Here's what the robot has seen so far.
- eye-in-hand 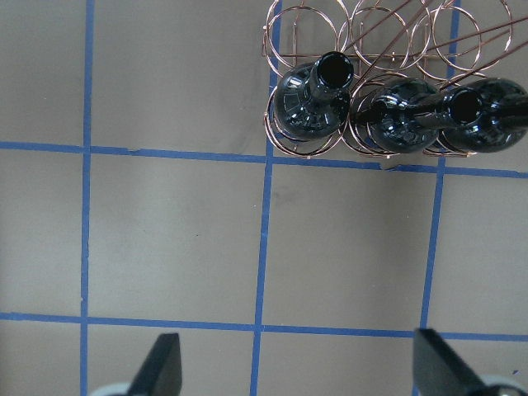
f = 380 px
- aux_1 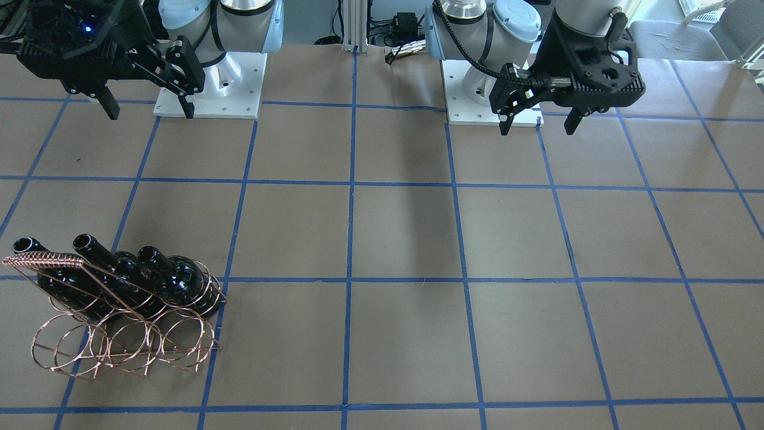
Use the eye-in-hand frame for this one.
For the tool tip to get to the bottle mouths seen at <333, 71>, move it 3.5 centimeters to the right, 13.7 centimeters up and 11.8 centimeters forward.
